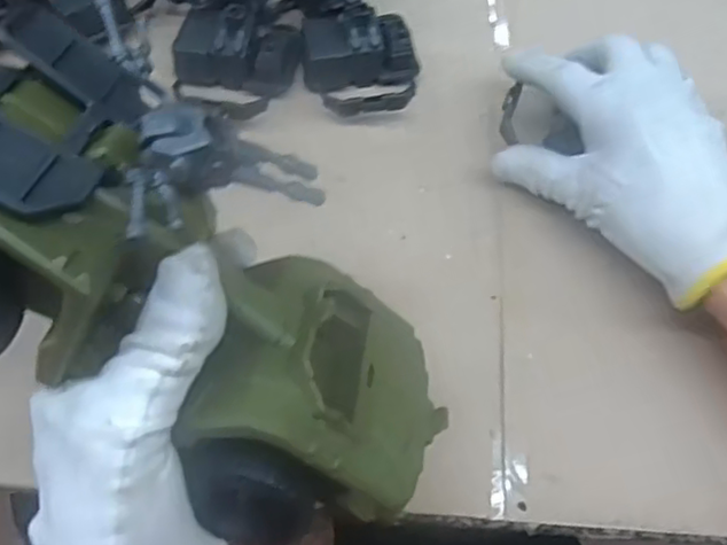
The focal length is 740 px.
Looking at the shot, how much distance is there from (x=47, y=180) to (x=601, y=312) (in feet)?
0.936

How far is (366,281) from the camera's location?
0.387m

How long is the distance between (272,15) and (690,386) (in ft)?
1.030

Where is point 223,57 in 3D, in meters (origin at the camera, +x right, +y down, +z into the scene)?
(-0.079, -0.121, 0.406)

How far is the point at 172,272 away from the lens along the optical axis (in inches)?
8.15

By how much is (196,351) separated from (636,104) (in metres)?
0.250

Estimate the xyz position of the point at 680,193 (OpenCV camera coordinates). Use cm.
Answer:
(14.5, -3.7, 33.6)

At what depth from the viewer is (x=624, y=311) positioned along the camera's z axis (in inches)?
14.99

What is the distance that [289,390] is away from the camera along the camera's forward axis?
229 mm

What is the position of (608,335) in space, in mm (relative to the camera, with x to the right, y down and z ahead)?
(124, 31, 378)

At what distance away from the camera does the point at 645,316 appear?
37.9cm

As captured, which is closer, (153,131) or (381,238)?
(153,131)

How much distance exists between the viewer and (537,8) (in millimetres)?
469

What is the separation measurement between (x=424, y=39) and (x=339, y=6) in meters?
0.060

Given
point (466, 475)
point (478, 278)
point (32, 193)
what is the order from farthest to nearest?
point (478, 278)
point (466, 475)
point (32, 193)

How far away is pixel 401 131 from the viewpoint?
424 mm

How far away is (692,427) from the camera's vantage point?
0.365 metres

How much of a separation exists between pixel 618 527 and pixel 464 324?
0.115 meters

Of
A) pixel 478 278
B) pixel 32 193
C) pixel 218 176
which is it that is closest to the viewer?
pixel 32 193

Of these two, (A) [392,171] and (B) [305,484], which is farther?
(A) [392,171]

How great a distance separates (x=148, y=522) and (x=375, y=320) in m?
0.101

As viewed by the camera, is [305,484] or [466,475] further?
[466,475]

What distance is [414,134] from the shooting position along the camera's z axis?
0.423 metres
